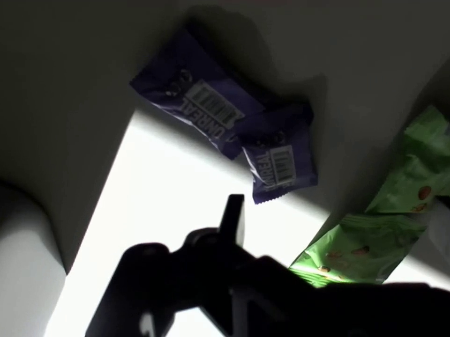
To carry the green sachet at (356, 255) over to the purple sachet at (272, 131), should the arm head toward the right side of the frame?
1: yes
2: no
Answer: 2
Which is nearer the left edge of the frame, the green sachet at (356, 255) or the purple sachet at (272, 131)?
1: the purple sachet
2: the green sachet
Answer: 1
